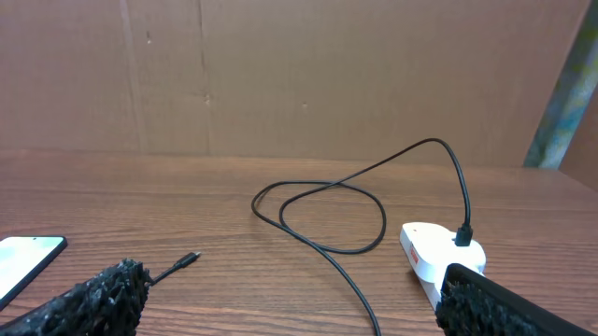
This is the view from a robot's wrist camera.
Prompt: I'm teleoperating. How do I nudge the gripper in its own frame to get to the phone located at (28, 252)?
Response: Left: 31.1 centimeters / down: 16.3 centimeters / forward: 20.0 centimeters.

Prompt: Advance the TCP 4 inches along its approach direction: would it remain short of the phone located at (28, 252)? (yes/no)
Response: Yes.

